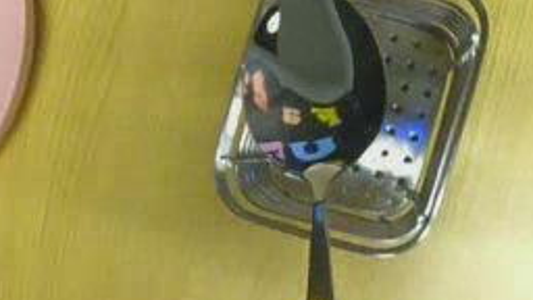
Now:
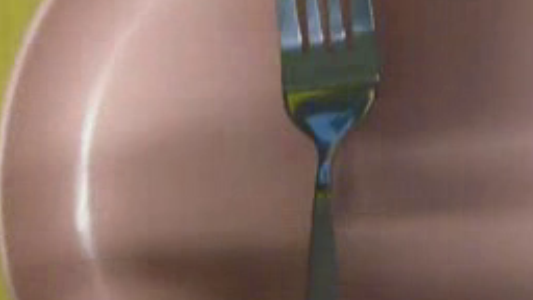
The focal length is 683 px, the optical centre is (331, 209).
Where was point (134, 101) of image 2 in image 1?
out of view
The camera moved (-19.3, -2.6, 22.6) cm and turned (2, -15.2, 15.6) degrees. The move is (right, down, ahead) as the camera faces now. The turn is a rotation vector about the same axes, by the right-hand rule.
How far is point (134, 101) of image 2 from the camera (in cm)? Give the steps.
In image 1: out of view, so can't triangulate
Depth by eye ≈ 18.5 cm
